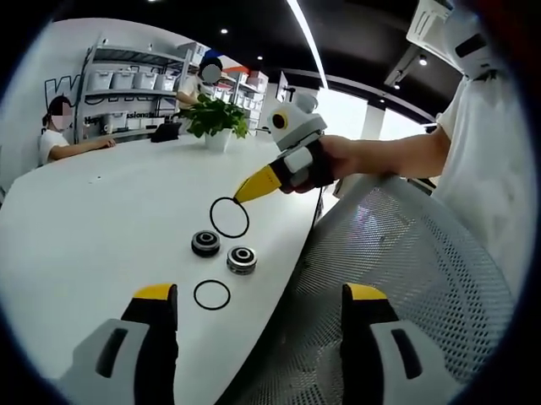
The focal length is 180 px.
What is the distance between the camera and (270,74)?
15.575ft

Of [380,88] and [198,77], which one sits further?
[380,88]

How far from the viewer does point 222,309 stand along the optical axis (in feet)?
0.570

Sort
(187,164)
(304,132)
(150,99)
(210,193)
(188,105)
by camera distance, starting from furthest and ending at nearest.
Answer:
(150,99) > (188,105) > (187,164) > (210,193) > (304,132)

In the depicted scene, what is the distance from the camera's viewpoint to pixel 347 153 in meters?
0.237

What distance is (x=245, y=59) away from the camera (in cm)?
354.5

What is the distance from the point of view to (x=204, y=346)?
0.417ft

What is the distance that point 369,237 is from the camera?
21.4cm

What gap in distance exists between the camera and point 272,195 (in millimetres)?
499

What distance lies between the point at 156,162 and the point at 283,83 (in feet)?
6.485

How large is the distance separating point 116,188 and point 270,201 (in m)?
0.420

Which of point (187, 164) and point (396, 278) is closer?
point (396, 278)

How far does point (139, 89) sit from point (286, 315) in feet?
8.268

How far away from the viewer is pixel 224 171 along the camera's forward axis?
603mm

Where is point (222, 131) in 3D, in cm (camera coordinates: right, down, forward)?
(-23.0, -38.9, 86.1)

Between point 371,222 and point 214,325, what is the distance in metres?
0.247

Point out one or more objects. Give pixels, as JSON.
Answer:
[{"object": "mesh chair", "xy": [397, 279]}, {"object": "held ring", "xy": [229, 216]}]

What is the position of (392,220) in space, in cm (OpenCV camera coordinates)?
(16.8, 2.0, 19.5)
